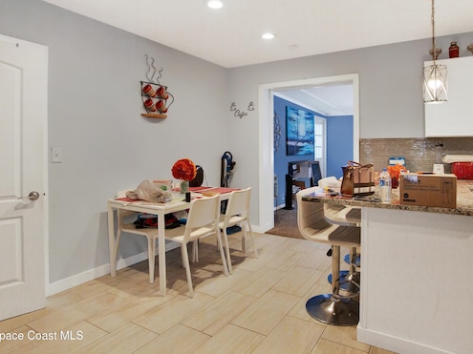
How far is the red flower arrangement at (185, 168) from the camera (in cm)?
306.6
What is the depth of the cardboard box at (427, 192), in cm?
173.7
